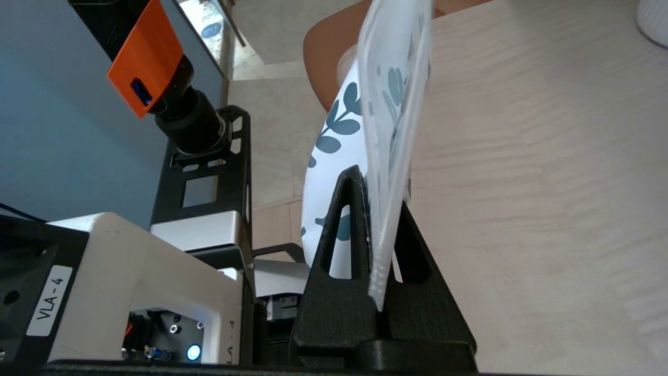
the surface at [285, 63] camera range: 173.6 centimeters
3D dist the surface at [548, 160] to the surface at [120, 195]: 114.8 centimeters
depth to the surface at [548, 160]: 25.0 centimeters
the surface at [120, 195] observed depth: 103.6 centimeters
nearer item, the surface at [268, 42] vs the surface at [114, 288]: the surface at [114, 288]
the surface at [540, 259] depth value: 21.2 centimeters
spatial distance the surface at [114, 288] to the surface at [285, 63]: 166.4 centimeters
